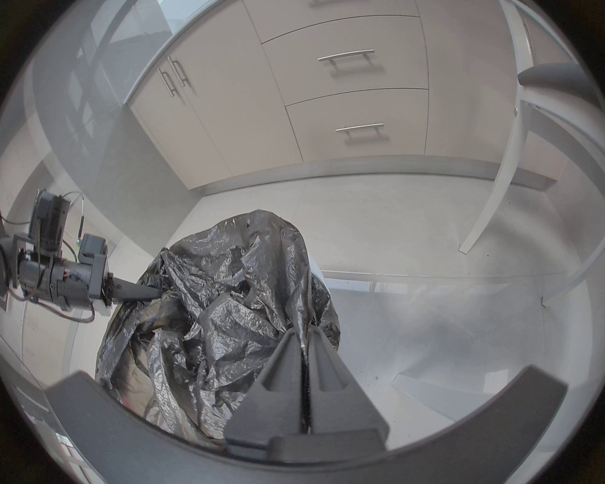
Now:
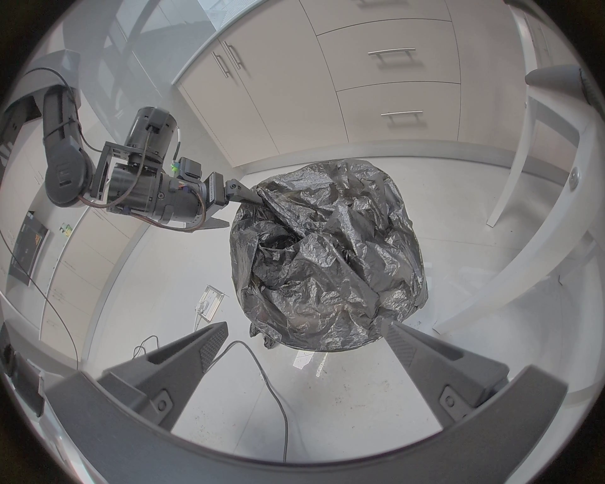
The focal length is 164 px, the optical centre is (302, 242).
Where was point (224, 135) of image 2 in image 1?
[176, 157]
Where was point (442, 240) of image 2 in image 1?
[405, 276]
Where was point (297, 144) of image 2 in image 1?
[250, 166]
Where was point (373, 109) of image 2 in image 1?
[327, 125]
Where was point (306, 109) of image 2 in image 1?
[255, 127]
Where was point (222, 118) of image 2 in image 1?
[173, 139]
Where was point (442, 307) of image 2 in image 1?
[403, 358]
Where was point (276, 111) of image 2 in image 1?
[224, 131]
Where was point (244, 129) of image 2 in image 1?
[194, 150]
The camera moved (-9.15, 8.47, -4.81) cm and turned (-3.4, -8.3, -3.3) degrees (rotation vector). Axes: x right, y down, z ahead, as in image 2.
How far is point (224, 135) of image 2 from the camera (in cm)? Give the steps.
In image 1: (176, 157)
Lens distortion: too large to triangulate
Depth ~ 80.3 cm
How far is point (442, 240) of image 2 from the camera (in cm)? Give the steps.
In image 1: (405, 276)
Lens distortion: too large to triangulate
Depth ~ 36.9 cm
